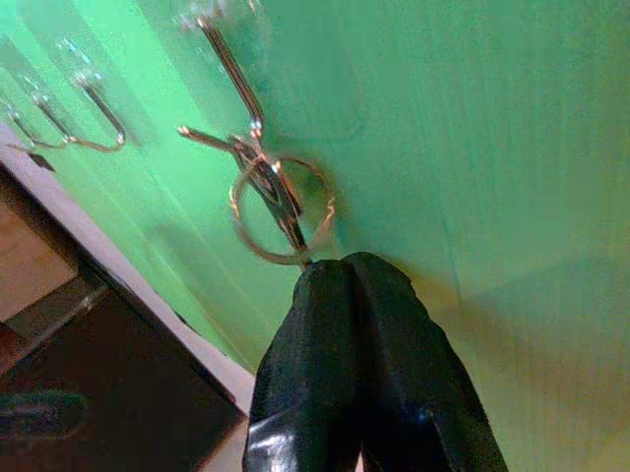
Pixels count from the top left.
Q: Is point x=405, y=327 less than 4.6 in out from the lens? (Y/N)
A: Y
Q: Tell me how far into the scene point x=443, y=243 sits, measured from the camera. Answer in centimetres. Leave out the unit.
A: 8.4
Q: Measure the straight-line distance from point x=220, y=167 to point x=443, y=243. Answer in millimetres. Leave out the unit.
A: 68
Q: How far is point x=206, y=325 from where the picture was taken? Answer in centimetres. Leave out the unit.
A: 33.2
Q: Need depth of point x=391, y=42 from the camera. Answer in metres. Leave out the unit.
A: 0.063
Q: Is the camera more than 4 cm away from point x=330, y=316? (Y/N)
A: Y
